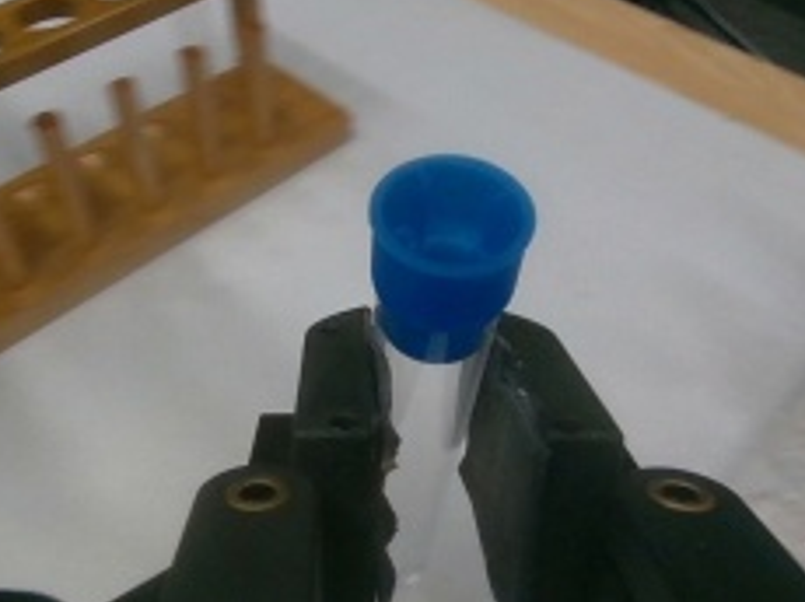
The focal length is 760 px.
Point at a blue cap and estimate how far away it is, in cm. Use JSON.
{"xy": [449, 204], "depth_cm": 6.4}
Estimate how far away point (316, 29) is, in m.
0.42
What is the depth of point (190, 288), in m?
0.30
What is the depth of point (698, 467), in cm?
25.5
